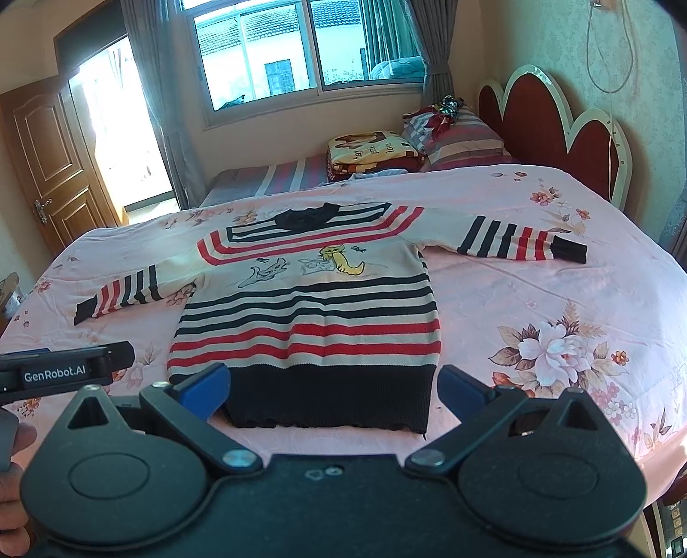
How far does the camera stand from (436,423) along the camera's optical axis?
0.323 metres

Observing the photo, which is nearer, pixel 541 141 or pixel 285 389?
pixel 285 389

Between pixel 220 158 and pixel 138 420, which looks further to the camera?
pixel 220 158

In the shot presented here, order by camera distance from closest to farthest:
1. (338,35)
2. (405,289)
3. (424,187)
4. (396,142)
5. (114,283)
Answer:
1. (405,289)
2. (114,283)
3. (424,187)
4. (396,142)
5. (338,35)

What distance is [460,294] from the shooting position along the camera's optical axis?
1.561 feet

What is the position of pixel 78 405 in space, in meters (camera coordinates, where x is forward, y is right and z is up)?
(0.064, -0.072, -0.032)

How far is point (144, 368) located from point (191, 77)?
7.159 feet

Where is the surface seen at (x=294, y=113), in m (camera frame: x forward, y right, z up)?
(1.937, -0.289, 1.219)

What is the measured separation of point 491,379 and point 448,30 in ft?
7.344

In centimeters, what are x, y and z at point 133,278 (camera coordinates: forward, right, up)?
(65.5, -48.5, 3.2)

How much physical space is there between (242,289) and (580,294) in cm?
58.7

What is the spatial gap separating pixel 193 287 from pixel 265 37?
85.63 inches

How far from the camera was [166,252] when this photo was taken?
0.741 meters

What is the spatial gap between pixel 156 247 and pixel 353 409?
71.2 cm

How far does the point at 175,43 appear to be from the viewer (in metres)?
1.501

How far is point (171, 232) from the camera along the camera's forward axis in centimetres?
82.2

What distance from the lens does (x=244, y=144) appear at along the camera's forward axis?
6.694ft

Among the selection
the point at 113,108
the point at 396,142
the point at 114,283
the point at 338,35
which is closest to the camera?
the point at 114,283

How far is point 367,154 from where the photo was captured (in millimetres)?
1586

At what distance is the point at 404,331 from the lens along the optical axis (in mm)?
432

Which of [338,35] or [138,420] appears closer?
[138,420]

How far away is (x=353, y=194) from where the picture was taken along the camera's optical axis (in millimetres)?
800

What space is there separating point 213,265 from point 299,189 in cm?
111.9
